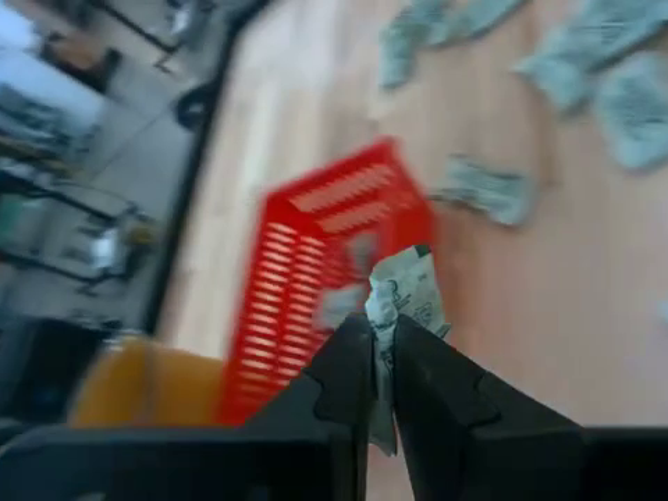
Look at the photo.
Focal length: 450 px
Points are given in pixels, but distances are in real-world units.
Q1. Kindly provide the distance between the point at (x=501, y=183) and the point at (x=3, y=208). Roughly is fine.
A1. 408 centimeters.

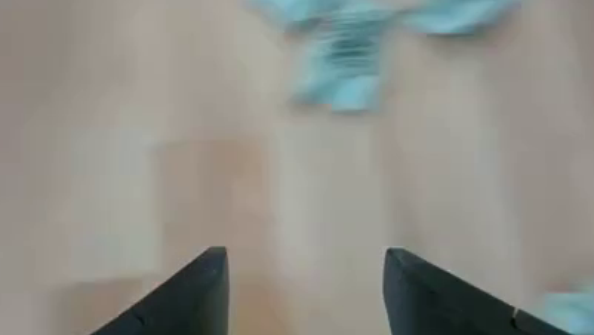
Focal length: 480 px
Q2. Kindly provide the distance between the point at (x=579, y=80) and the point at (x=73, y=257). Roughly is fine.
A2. 21 centimeters.

